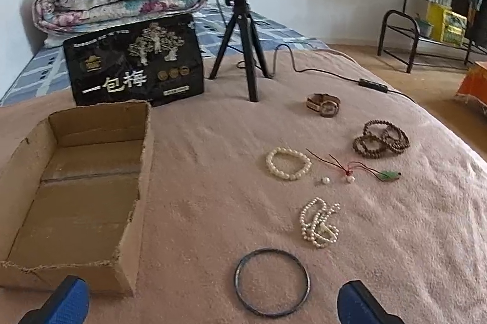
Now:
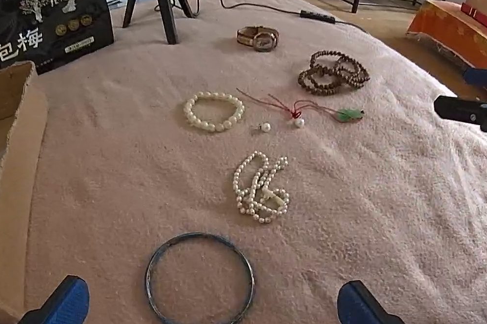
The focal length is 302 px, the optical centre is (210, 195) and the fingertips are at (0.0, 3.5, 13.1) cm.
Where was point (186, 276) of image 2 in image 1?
[263, 276]
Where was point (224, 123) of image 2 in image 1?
[296, 174]
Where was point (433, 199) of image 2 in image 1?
[446, 244]
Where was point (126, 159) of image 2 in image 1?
[221, 191]
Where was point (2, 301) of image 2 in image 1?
[128, 276]
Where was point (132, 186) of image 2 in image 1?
[226, 211]
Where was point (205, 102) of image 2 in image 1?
[282, 156]
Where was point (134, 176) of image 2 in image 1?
[228, 204]
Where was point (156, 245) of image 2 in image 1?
[244, 254]
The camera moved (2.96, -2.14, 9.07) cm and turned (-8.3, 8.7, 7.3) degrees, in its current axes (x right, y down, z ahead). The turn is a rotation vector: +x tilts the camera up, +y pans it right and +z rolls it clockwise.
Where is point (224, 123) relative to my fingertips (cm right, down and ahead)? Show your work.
In image 1: (296, 174)
Lens distortion: too large to triangulate
Depth: about 27.1 cm
Right of the camera = (x - centre x) * depth / focal length = (224 - 210) * 27.1 / 302 = 1.3 cm
Down from the camera = (y - centre y) * depth / focal length = (123 - 195) * 27.1 / 302 = -6.5 cm
Offset = (right, down, depth) - fingertips = (1.3, -6.5, 27.1) - (0.0, 3.5, 13.1) = (1.3, -10.0, 14.0) cm
If I closed now, would that point be between the fingertips? no
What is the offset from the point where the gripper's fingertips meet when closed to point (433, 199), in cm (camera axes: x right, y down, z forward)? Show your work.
In image 1: (446, 244)
Lens distortion: too large to triangulate
Depth: about 22.6 cm
Right of the camera: about 20.9 cm
Down from the camera: about 0.4 cm
Offset = (right, down, depth) - fingertips = (20.9, 0.4, 22.6) - (0.0, 3.5, 13.1) = (20.9, -3.1, 9.5) cm
If I closed now, would that point be between the fingertips? no
